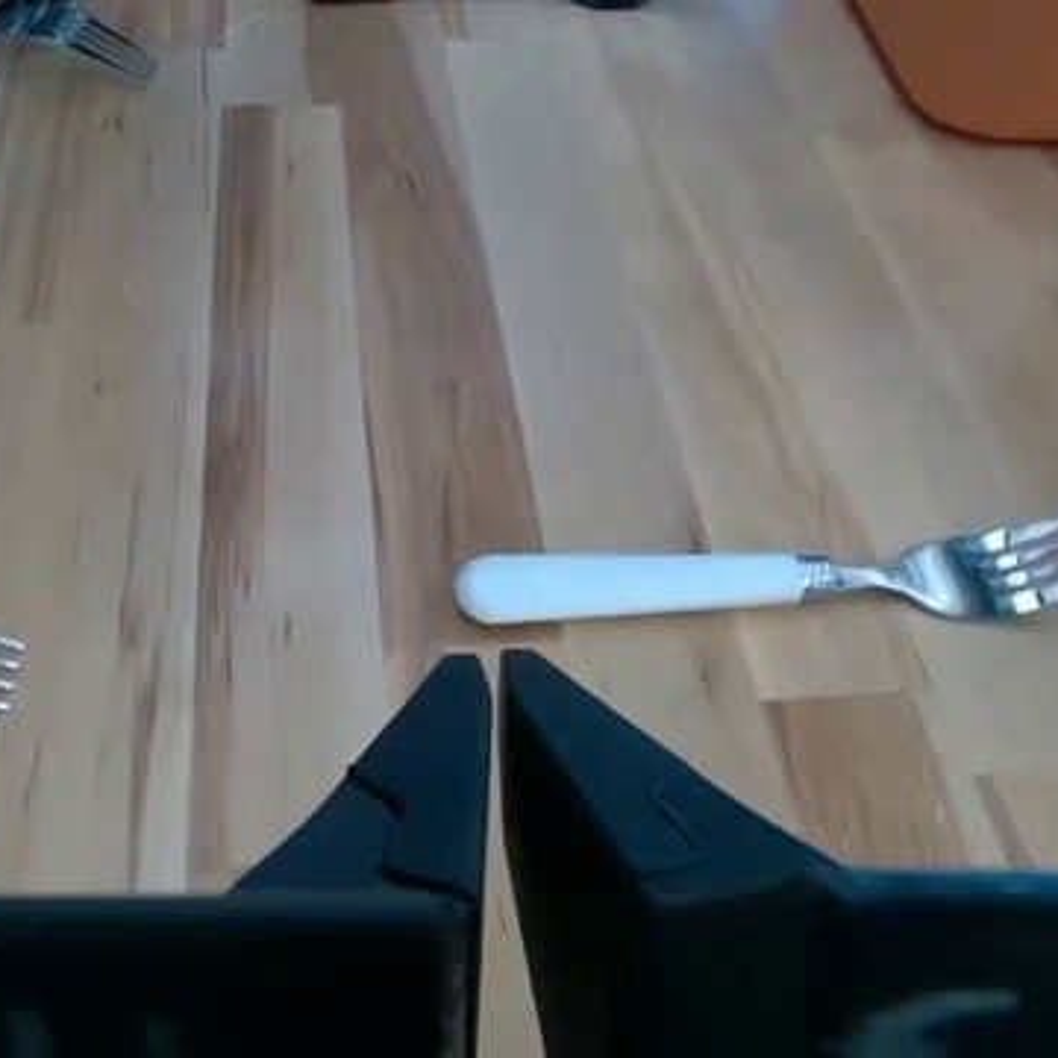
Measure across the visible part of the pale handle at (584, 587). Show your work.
Real size ≈ 8.7 cm
Endpoints: (456, 591), (803, 581)
Size in the image = sqrt((803 - 456)^2 + (591 - 581)^2) = 347 px
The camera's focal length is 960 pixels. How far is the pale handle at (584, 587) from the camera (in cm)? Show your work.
Depth = focal length * real size / size in the image = 960 * 8.7 / 347 = 24.1 cm
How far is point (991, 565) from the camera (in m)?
0.245
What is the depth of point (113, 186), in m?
0.322
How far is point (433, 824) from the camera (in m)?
0.065
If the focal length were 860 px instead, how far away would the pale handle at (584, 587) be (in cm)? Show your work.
Depth = focal length * real size / size in the image = 860 * 8.7 / 347 = 21.6 cm
